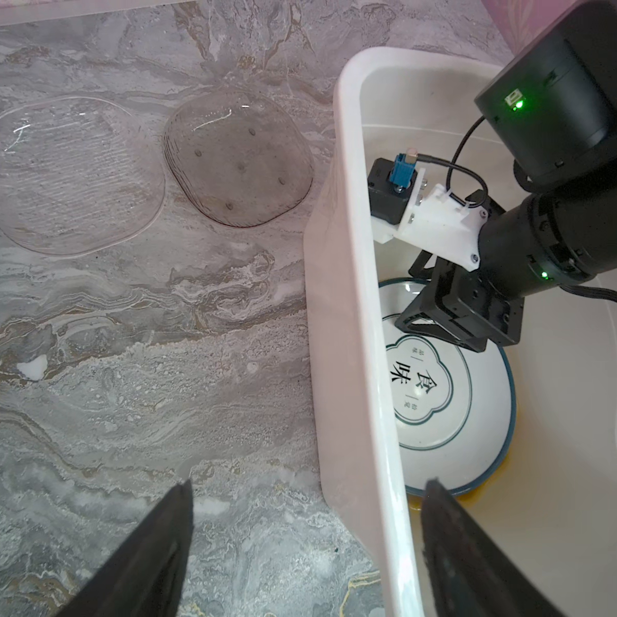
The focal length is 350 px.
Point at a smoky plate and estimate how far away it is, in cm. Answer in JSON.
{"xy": [239, 160], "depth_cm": 37.6}
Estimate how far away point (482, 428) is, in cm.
30.9
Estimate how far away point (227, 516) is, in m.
0.294
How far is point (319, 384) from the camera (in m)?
0.296
